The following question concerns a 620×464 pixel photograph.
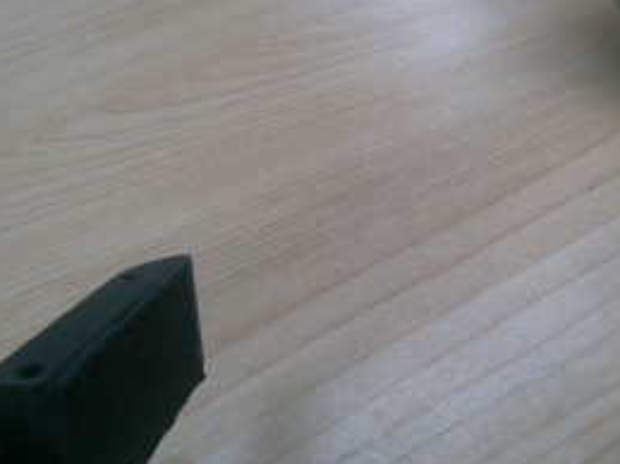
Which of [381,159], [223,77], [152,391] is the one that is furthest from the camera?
[223,77]

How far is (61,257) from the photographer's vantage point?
160mm

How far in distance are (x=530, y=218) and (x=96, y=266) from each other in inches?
4.83

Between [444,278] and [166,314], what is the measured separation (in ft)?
0.25

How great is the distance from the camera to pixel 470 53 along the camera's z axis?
6.98 inches

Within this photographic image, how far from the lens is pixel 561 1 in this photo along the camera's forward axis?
0.18 metres

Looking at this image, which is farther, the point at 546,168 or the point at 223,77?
the point at 223,77

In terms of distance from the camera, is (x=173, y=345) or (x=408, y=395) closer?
(x=173, y=345)

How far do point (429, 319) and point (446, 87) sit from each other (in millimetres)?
84

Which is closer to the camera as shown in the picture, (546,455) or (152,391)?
(152,391)

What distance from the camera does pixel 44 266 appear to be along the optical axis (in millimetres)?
160

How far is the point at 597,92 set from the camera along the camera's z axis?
0.16 metres

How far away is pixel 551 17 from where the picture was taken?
181 millimetres

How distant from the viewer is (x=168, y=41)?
0.21m

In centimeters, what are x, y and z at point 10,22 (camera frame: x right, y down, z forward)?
(-12.1, -8.6, 23.3)

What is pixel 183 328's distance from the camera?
0.09 m

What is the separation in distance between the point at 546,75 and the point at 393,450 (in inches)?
5.09

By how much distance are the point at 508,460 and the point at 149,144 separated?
0.14m

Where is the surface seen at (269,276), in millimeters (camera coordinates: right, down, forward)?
(-10, 12, 144)

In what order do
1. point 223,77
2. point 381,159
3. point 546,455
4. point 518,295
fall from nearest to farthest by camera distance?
point 546,455 < point 518,295 < point 381,159 < point 223,77

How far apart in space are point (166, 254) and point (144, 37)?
10.3cm

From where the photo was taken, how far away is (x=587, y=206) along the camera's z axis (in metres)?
0.14

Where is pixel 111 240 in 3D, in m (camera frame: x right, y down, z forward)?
(-0.057, 0.003, 0.161)
